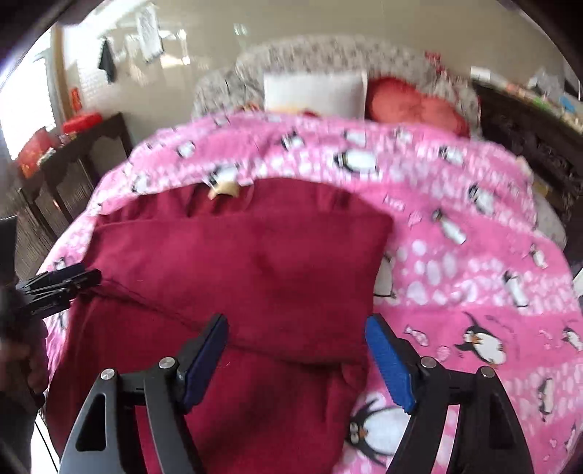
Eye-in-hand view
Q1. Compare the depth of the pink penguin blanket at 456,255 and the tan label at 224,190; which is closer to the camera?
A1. The pink penguin blanket

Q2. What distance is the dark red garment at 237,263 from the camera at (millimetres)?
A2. 190 mm

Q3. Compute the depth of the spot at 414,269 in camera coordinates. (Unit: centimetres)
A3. 18.2 cm

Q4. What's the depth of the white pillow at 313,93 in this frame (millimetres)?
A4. 657 mm

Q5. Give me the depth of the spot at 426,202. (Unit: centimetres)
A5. 21.1 cm

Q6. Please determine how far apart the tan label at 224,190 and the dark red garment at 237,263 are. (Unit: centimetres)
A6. 13.2 cm

